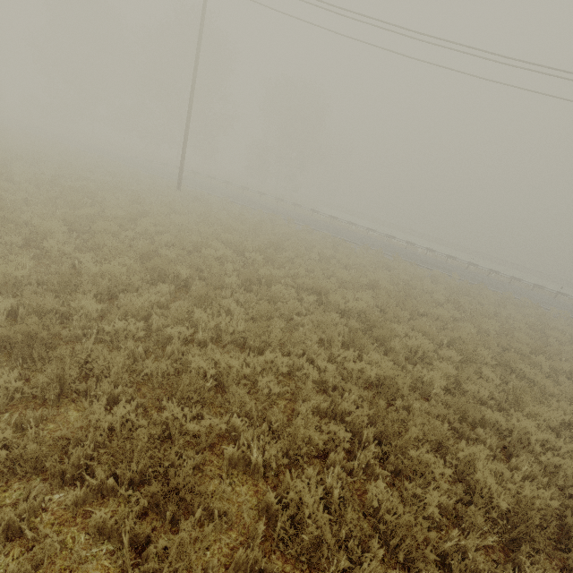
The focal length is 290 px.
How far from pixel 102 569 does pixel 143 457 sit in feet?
2.81

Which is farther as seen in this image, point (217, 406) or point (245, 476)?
point (217, 406)

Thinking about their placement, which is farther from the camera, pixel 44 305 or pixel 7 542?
pixel 44 305

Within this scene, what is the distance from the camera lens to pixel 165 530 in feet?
9.37

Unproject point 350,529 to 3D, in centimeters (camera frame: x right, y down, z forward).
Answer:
(71, 269, 317)

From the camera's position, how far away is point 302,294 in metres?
8.96

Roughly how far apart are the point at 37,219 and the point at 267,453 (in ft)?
28.2

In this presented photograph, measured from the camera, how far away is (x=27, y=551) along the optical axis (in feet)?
8.05

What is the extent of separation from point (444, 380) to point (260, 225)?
1292 cm

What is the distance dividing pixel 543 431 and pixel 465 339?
3.32 metres

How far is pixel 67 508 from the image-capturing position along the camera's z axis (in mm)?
2771

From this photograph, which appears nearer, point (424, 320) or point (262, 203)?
point (424, 320)

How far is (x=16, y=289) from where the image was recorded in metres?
5.57

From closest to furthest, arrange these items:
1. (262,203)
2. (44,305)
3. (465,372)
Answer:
1. (44,305)
2. (465,372)
3. (262,203)

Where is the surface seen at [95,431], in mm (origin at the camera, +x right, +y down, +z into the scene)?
(-2151, 1637, 3225)

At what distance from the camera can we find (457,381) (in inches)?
265

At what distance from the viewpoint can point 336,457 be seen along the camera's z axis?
3.91 meters

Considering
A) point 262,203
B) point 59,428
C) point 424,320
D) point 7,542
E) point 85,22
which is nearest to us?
point 7,542

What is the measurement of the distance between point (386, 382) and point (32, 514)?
5.25 m

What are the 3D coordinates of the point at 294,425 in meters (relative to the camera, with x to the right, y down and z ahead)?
(0.10, 1.84, 3.79)
